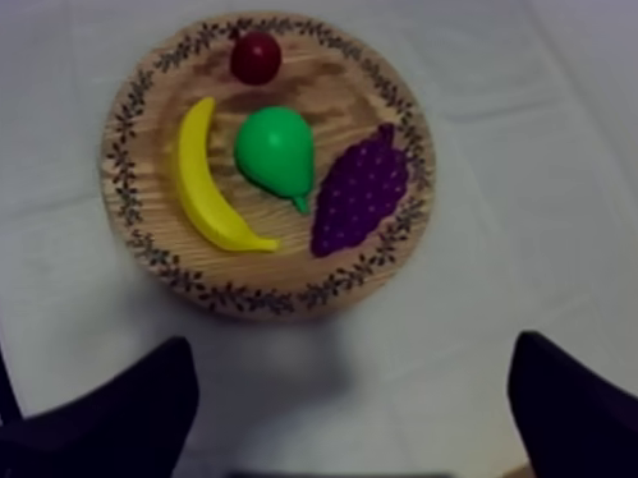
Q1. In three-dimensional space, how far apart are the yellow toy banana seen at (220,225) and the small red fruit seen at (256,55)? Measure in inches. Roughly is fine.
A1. 6

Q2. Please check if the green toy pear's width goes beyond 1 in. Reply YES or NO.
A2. YES.

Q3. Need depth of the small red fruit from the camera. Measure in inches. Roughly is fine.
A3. 16

